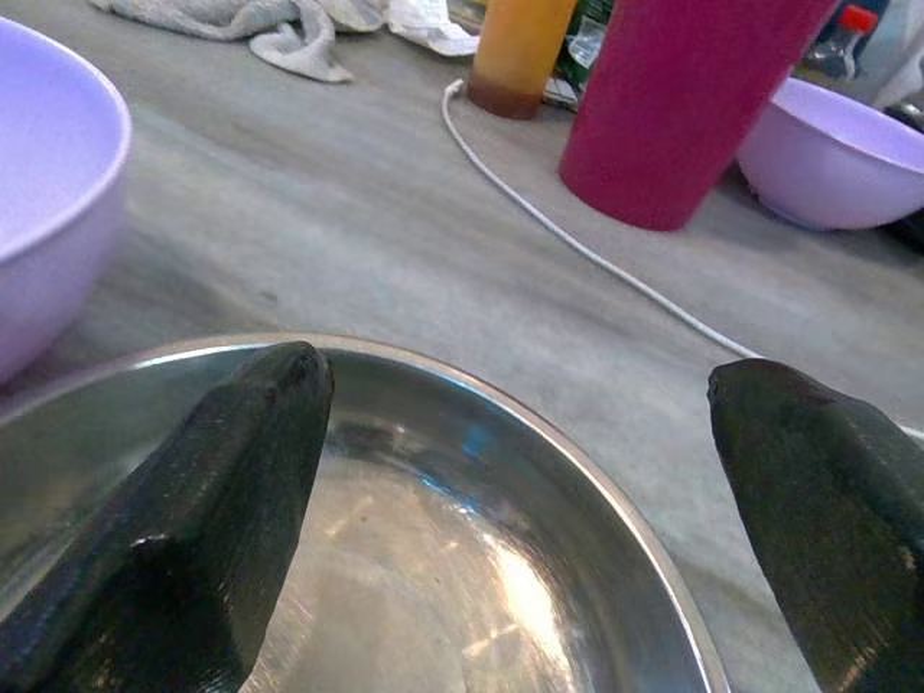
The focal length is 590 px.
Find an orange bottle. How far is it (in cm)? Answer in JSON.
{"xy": [524, 29], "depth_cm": 35.4}
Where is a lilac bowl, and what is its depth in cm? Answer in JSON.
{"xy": [826, 159], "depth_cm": 34.1}
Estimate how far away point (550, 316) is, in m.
0.237
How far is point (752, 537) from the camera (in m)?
0.085
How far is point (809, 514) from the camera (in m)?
0.071
